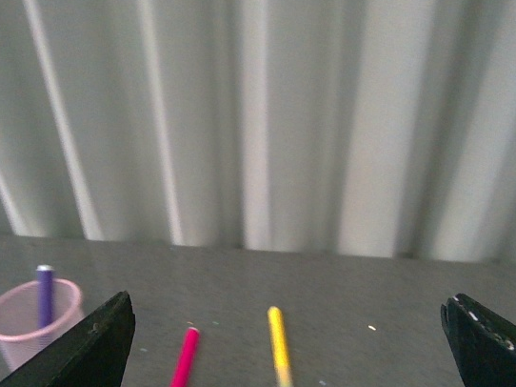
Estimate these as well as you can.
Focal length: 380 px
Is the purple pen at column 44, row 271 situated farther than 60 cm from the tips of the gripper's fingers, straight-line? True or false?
False
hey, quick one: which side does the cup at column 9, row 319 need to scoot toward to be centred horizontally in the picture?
Right
